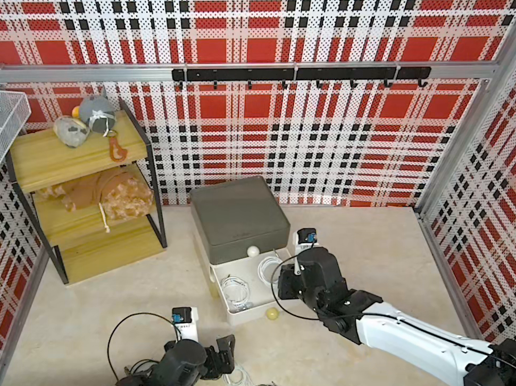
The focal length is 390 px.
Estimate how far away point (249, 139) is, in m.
1.106
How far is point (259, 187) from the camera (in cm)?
101.1
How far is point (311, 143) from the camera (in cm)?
111.4
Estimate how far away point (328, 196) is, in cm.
127.6
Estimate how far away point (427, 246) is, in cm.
114.7
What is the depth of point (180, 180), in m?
1.225
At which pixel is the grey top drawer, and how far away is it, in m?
(236, 217), 0.923 m
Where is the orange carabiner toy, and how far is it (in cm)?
(117, 153), 87.1 cm
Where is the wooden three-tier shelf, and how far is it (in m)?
(95, 199), 0.923 m
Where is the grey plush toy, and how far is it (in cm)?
(98, 111), 87.6 cm
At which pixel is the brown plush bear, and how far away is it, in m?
(123, 193), 0.901 m
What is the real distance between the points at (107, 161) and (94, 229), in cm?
18.6
